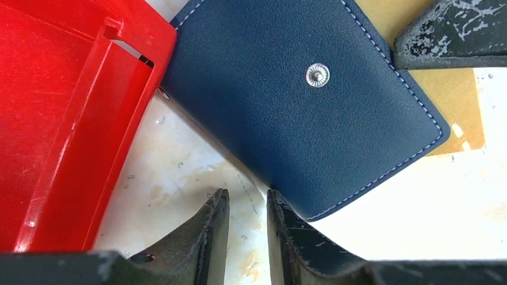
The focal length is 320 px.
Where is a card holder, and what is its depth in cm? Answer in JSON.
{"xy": [283, 78], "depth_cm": 12.6}
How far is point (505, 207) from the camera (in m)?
0.201
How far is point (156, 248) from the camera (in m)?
0.087
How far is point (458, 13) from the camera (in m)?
0.099
